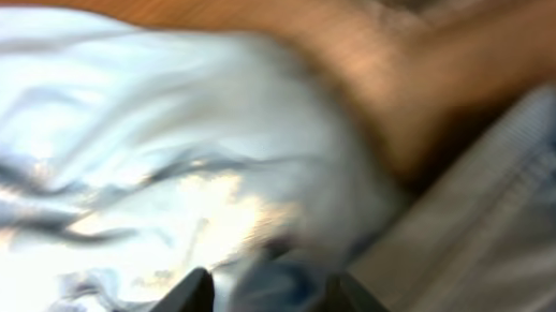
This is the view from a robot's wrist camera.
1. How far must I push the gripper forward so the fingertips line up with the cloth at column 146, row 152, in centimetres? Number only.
9.2
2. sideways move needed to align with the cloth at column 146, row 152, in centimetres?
left 6.3
